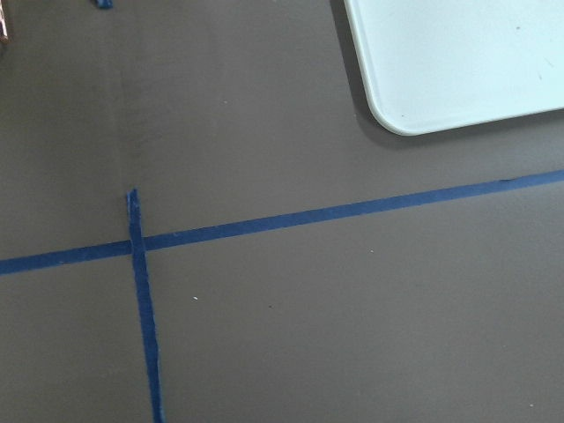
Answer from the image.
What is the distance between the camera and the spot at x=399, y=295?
32.1 cm
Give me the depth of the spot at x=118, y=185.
28.9 cm
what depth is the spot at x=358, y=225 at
32.0 cm
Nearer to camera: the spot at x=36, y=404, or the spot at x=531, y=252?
The spot at x=36, y=404
